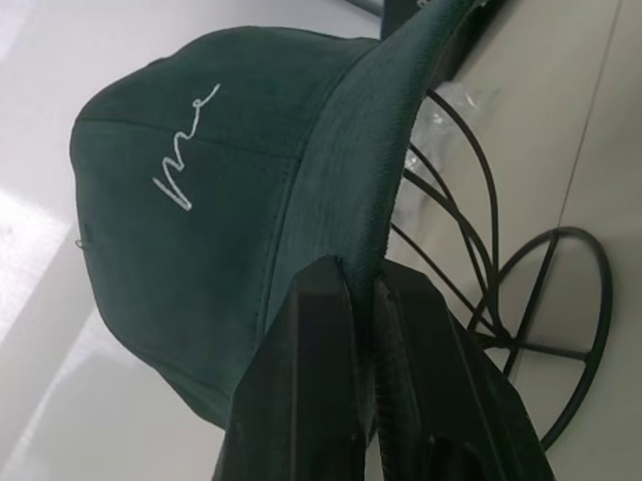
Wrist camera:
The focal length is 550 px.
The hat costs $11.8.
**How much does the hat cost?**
The hat costs $11.8.

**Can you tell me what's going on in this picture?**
A black gripper is pinching the brim of a dark green bucket hat with light stitched lettering, beside a black wire stand on a pale surface.

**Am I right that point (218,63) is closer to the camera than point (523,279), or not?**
Yep.

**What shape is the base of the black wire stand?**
The base is round, like a ring.

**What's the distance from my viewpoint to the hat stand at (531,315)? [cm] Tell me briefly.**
The distance between the lens and the hat stand at (531,315) is 27.5 cm.

